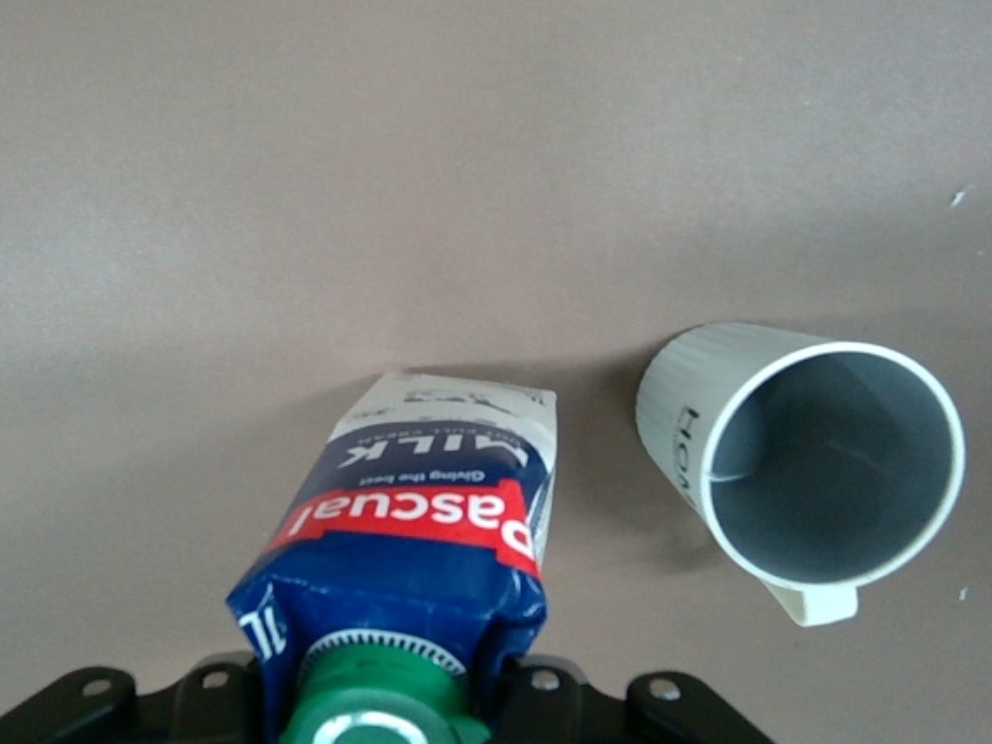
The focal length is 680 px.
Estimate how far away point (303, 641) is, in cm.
12.0
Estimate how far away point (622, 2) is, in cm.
27.3
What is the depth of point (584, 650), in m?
0.333
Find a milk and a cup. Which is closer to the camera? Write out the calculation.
Milk: pixel (418, 524), depth ≈ 13.0 cm
Cup: pixel (819, 467), depth ≈ 27.4 cm
Depths: 13.0 < 27.4
Closer: milk
